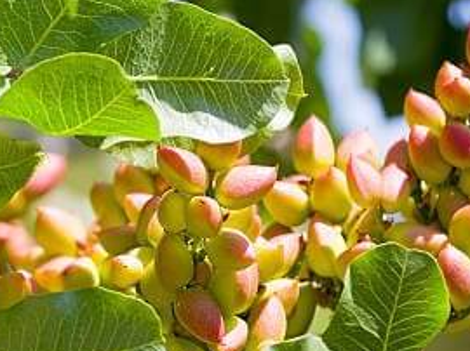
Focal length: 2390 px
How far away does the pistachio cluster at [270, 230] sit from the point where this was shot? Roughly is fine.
83 cm.

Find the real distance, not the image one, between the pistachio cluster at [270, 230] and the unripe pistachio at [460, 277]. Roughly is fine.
9 cm.

